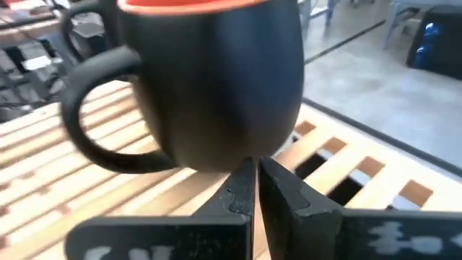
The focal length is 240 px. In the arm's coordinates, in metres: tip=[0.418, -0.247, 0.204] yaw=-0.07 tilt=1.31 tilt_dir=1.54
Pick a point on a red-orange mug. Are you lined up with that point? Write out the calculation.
Red-orange mug: pixel (216, 79)
Going straight down, the gripper lands at: (257, 220)
Error right in the image ≈ -0.012 m
Error up in the image ≈ 0.011 m
Image right, in the arm's axes = (cos(yaw), sin(yaw)) = (cos(-0.07), sin(-0.07)) = (0.998, -0.070)
Image up, in the arm's axes = (-sin(yaw), cos(yaw)) = (0.070, 0.998)
Move = error right × image right + error up × image up = -0.012 × (0.998, -0.070) + 0.011 × (0.070, 0.998) = (-0.011, 0.012) m
New position = tip + move = (0.418, -0.247) + (-0.011, 0.012) = (0.407, -0.235) m
Distance to move = √((-0.011)² + 0.012²) = 0.016 m
Lined up (within 0.02 m)? 0.016 < 0.02, so yes
